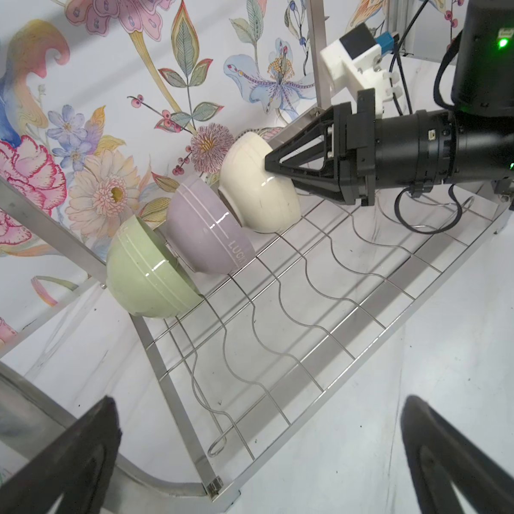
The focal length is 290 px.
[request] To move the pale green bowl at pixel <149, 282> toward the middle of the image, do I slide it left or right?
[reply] Right.
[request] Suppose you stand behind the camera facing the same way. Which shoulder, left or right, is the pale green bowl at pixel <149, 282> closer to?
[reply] Left.
